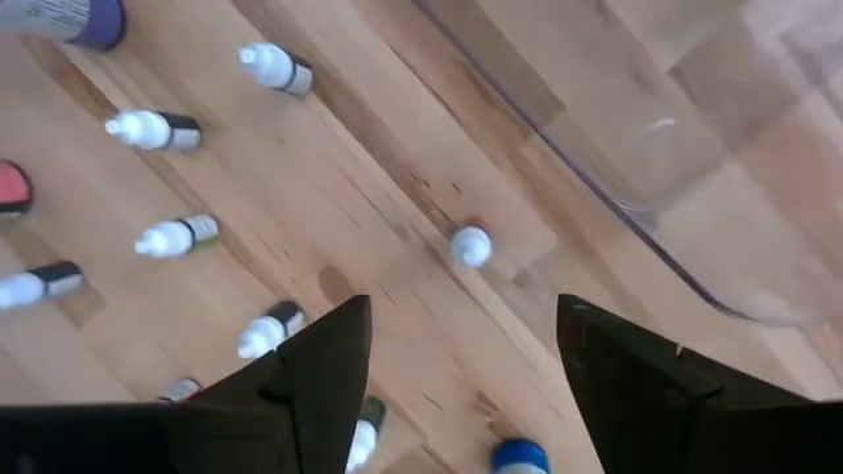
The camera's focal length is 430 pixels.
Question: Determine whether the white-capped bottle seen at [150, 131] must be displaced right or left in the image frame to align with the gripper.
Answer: right

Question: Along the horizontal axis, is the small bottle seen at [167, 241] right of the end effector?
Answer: no

